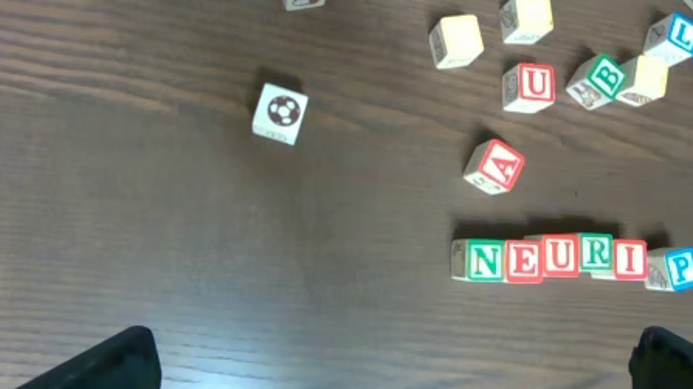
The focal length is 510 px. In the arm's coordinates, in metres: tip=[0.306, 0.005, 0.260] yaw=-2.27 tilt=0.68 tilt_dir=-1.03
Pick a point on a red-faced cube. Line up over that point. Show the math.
Red-faced cube: pixel (530, 78)
Spot straight below the gripper: (290, 293)
Error right in the image ≈ 0.172 m
Error up in the image ≈ 0.163 m
Image right, in the arm's axes = (cos(yaw), sin(yaw)) = (cos(-2.27), sin(-2.27)) = (-0.644, -0.765)
Image up, in the arm's axes = (-sin(yaw), cos(yaw)) = (0.765, -0.644)
Move = error right × image right + error up × image up = 0.172 × (-0.644, -0.765) + 0.163 × (0.765, -0.644) = (0.014, -0.237) m
Target = tip + move = (0.306, 0.005) + (0.014, -0.237) = (0.320, -0.232) m
Distance to move = √(0.014² + (-0.237)²) = 0.237 m
Already lined up (within 0.02 m)? 0.237 ≥ 0.02, so no
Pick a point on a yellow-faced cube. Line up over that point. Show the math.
Yellow-faced cube: pixel (455, 37)
Spot straight below the gripper: (290, 293)
Error right in the image ≈ 0.110 m
Error up in the image ≈ 0.188 m
Image right, in the arm's axes = (cos(yaw), sin(yaw)) = (cos(-2.27), sin(-2.27)) = (-0.644, -0.765)
Image up, in the arm's axes = (-sin(yaw), cos(yaw)) = (0.765, -0.644)
Move = error right × image right + error up × image up = 0.110 × (-0.644, -0.765) + 0.188 × (0.765, -0.644) = (0.073, -0.205) m
Target = tip + move = (0.306, 0.005) + (0.073, -0.205) = (0.379, -0.200) m
Distance to move = √(0.073² + (-0.205)²) = 0.218 m
Already lined up (within 0.02 m)? 0.218 ≥ 0.02, so no
